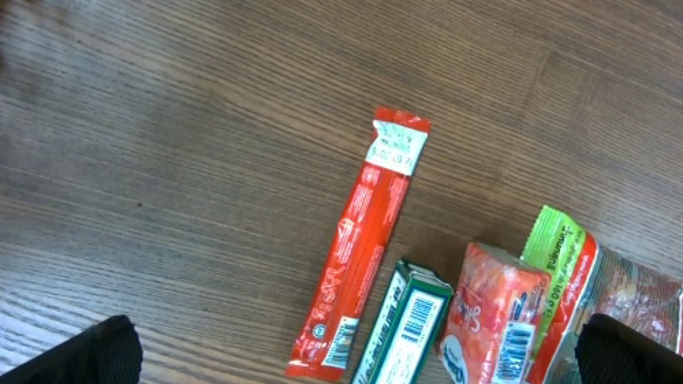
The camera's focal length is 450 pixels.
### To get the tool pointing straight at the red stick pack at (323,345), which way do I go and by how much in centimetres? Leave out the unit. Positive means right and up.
[-2.0, -11.3]

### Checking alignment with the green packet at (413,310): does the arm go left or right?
right

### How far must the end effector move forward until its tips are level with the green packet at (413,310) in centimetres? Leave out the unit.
10.1

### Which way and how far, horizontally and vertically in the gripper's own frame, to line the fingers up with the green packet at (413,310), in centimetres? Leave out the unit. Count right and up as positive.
[2.7, -8.4]

